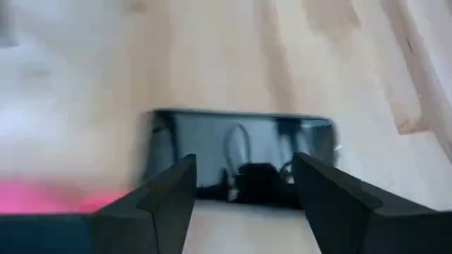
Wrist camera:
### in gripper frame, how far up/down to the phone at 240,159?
down 3.0 cm

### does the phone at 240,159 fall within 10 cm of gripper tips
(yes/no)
yes

